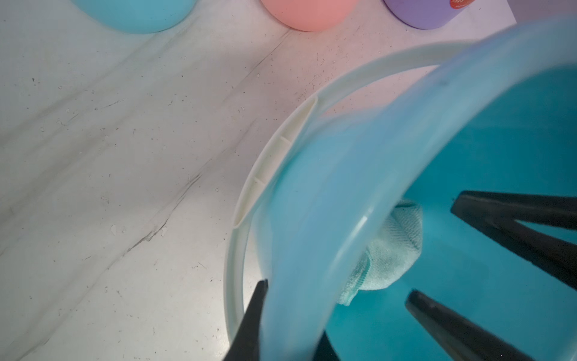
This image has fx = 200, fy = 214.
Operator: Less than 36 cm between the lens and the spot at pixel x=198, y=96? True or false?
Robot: true
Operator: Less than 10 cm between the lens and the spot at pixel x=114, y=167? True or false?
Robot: false
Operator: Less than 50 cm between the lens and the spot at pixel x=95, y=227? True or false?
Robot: true
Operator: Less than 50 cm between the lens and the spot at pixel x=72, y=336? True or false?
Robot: true
